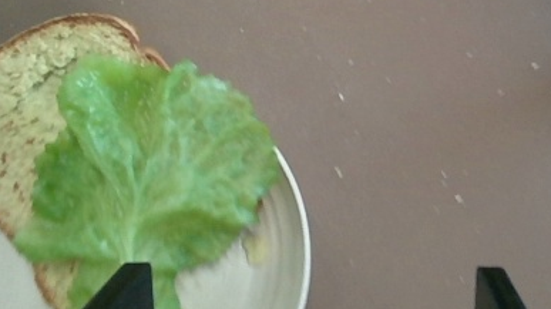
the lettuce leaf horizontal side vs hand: left
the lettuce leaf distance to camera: 29 cm
